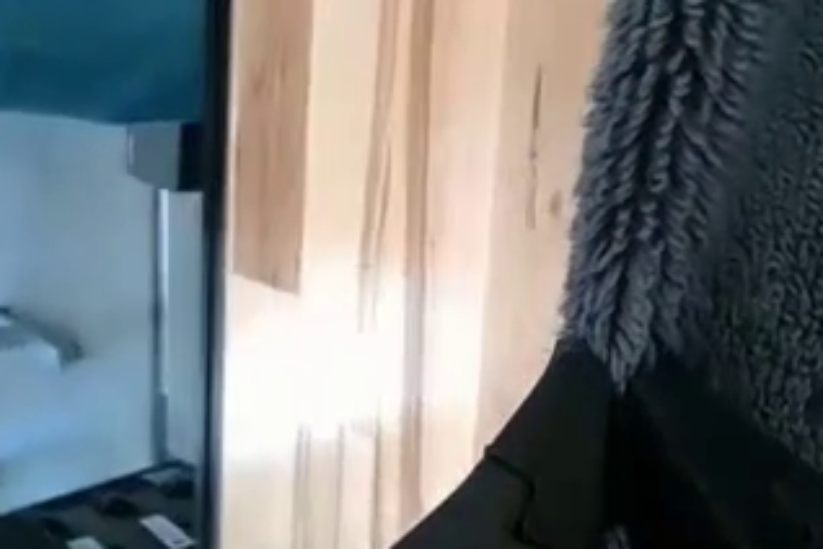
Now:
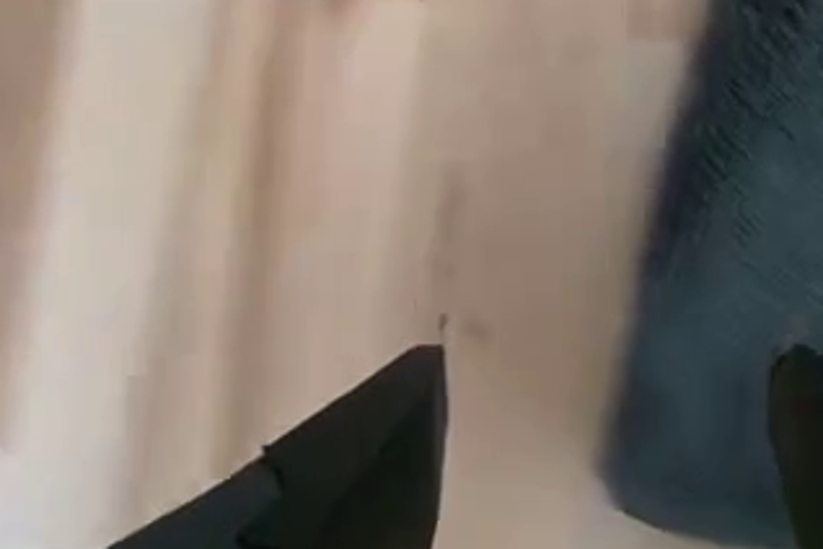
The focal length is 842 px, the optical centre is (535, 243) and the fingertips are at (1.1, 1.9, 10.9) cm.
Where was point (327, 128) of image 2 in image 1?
[455, 43]
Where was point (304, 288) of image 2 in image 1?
[447, 174]
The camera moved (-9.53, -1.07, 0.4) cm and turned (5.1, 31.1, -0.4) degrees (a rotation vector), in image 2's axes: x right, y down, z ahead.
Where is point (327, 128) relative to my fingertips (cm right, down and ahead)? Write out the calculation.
Same point in image 1: (455, 43)
Lens distortion: small
Without the rotation = (455, 43) rotated by (-5.1, -31.1, 0.4) degrees = (-80, 83)
Parallax in x = -80 − 327 = -407 px
Pixels from centre = -80 − 535 = -615 px
Depth = (focal length × move right − pixels from centre × move ahead) ÷ parallax = (842 × (-9.53) − (-615) × 0.4) ÷ (-407) = (-8024.26 − (-246)) ÷ (-407) = -7778.26 ÷ (-407) = 19.1 cm
Right of the camera = (x − centre x) × depth ÷ focal length = (327 − 535) × 19.1 ÷ 842 = -4.7 cm
Down from the camera = (y − centre y) × depth ÷ focal length = (128 − 243) × 19.1 ÷ 842 = -2.6 cm
Offset = (right, down, depth) − fingertips = (-4.7, -2.6, 19.1) − (1.1, 1.9, 10.9) = (-5.8, -4.5, 8.2) cm
Between the fingers? no
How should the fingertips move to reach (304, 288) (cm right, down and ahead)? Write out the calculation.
Same point in image 1: (447, 174)
Lens distortion: small
Without the rotation = (447, 174) rotated by (-5.1, -31.1, 0.4) degrees = (-99, 241)
Parallax in x = -99 − 304 = -403 px
Pixels from centre = -99 − 535 = -634 px
Depth = (focal length × move right − pixels from centre × move ahead) ÷ parallax = (842 × (-9.53) − (-634) × 0.4) ÷ (-403) = (-8024.26 − (-253.6)) ÷ (-403) = -7770.66 ÷ (-403) = 19.3 cm
Right of the camera = (x − centre x) × depth ÷ focal length = (304 − 535) × 19.3 ÷ 842 = -5.3 cm
Down from the camera = (y − centre y) × depth ÷ focal length = (288 − 243) × 19.3 ÷ 842 = 1.0 cm
Offset = (right, down, depth) − fingertips = (-5.3, 1.0, 19.3) − (1.1, 1.9, 10.9) = (-6.4, -0.9, 8.4) cm
Between the fingers? no
